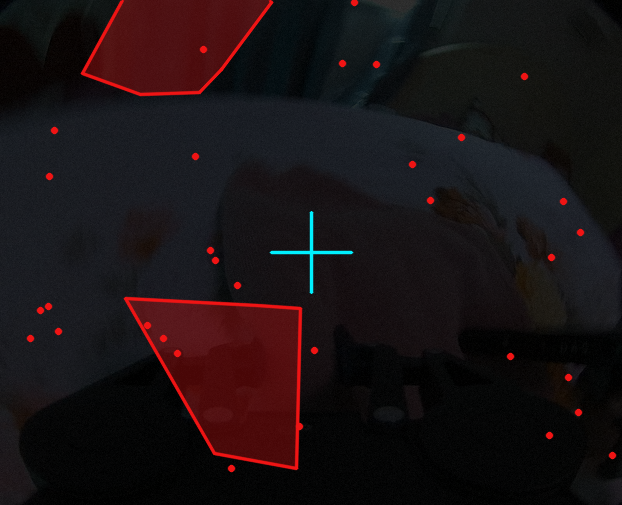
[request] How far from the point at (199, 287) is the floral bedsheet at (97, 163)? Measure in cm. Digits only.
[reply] 20.4
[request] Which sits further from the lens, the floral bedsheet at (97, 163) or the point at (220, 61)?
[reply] point at (220, 61)
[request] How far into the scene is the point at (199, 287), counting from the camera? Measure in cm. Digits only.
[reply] 18.8
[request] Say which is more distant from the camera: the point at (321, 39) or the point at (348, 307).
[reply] point at (321, 39)
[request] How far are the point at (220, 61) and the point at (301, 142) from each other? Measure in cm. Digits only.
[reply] 89.9
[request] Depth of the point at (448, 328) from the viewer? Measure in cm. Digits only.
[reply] 18.2
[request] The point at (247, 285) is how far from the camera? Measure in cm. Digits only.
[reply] 14.3
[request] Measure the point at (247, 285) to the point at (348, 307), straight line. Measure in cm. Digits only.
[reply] 6.1
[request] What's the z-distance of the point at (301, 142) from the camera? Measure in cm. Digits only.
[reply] 32.1
